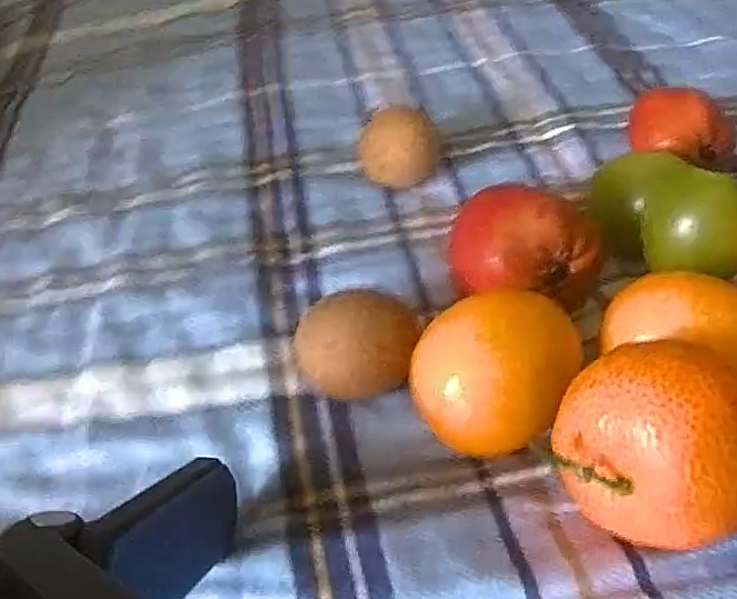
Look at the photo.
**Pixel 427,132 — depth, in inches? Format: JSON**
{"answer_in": 9.2}

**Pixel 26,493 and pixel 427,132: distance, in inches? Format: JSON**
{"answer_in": 5.7}

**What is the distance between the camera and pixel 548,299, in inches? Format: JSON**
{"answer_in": 6.6}

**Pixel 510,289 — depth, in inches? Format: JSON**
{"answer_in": 7.1}

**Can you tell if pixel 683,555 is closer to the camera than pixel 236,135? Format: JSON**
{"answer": true}

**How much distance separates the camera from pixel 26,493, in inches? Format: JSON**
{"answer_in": 6.8}

